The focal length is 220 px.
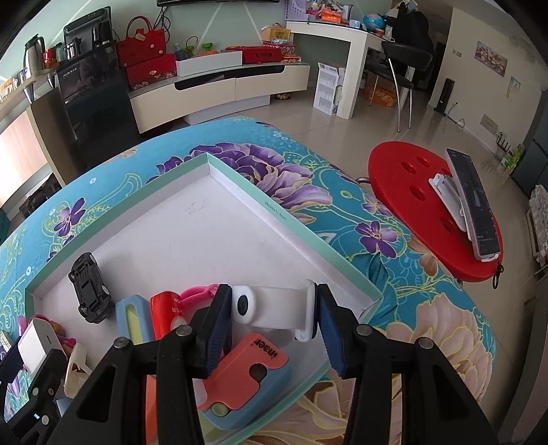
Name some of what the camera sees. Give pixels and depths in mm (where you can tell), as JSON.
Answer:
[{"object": "white plastic clip", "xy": [274, 307], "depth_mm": 96}, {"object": "red stool", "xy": [414, 188], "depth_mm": 278}, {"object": "phone", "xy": [474, 199]}]

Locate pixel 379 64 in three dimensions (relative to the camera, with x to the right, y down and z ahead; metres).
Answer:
(1.417, -2.163, 2.090)

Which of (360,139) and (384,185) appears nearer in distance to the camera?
(384,185)

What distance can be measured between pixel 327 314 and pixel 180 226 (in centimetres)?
17.2

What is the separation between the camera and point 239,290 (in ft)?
0.33

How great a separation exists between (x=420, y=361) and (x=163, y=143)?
382 millimetres

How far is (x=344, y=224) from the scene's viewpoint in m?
0.21

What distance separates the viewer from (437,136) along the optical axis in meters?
1.69

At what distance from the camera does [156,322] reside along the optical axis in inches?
4.35

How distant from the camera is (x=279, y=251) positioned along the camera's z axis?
0.627 ft

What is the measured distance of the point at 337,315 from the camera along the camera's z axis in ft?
0.27

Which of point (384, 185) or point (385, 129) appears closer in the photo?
point (384, 185)

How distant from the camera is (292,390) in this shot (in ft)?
0.37

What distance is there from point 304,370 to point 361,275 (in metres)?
0.08

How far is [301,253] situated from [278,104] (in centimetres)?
166.2

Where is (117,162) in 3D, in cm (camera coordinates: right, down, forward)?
(-25.0, -10.1, 27.1)

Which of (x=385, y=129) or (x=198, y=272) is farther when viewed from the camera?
(x=385, y=129)

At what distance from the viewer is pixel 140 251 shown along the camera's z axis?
184 mm
